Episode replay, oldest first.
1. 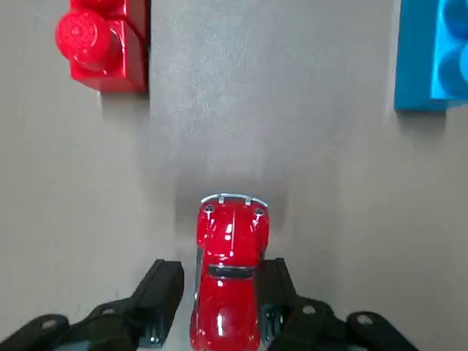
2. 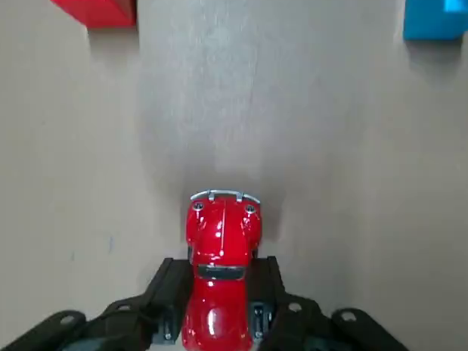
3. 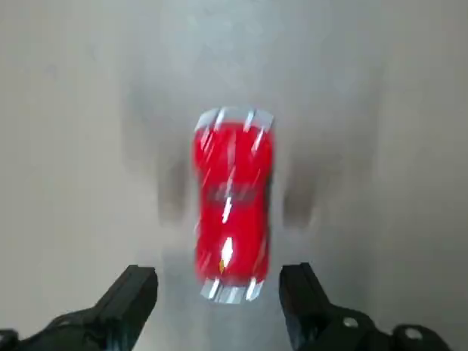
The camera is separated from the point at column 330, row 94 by 169 millimetres.
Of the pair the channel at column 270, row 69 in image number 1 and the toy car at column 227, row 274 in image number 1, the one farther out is the channel.
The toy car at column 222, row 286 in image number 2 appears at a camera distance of 138 millimetres.
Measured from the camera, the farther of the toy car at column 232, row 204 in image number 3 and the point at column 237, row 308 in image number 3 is the point at column 237, row 308 in image number 3.
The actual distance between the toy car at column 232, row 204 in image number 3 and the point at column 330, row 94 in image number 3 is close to 87 millimetres.
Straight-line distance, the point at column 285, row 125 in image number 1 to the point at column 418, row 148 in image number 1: 94 millimetres.
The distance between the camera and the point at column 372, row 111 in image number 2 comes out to 186 millimetres.
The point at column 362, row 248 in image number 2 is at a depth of 194 millimetres.
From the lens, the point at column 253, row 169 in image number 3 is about 148 millimetres away.
